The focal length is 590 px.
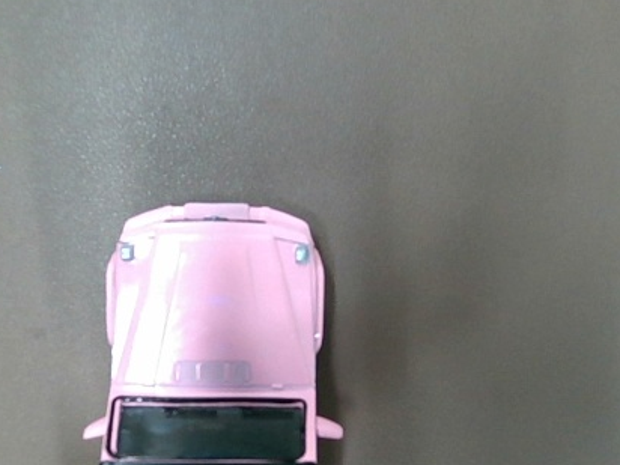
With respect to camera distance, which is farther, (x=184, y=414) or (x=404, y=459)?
(x=404, y=459)

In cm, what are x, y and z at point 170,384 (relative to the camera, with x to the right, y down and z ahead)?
(-2.9, 3.2, 11.7)

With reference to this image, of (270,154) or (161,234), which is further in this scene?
(270,154)

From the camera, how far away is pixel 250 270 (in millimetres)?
125

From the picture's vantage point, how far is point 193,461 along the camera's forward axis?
110 millimetres

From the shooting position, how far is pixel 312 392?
122 mm

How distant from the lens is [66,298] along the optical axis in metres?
0.153

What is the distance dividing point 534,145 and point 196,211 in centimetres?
9.0

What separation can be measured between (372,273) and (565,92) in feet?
0.220

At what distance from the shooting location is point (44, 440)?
0.502ft

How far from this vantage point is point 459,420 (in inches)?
6.30

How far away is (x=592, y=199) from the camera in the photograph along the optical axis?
0.161m

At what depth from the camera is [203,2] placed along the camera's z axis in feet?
0.507

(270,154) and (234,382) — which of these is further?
(270,154)

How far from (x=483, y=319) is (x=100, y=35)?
126mm

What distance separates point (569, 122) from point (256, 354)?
10.2 centimetres

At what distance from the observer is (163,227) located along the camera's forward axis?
12.6 centimetres

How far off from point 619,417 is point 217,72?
0.466 feet

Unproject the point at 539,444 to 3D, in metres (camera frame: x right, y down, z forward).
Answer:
(0.063, 0.058, 0.161)

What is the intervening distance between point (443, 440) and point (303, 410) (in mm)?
59

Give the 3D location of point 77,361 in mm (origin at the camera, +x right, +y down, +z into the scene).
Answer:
(-64, 36, 153)
